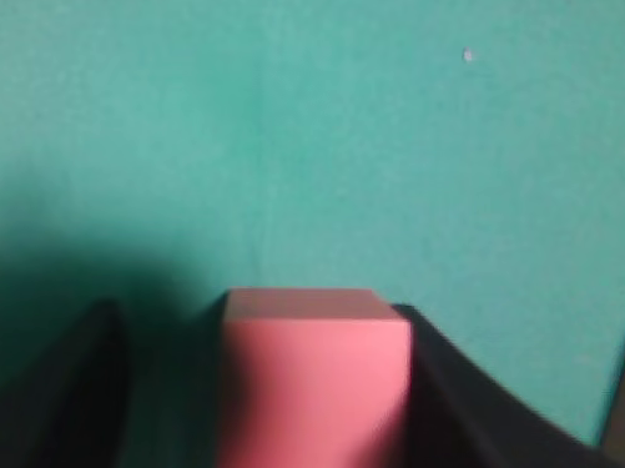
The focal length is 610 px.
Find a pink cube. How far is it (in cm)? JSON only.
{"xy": [317, 360], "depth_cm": 9.5}
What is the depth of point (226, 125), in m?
0.128
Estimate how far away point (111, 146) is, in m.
0.127
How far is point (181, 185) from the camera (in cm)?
12.7
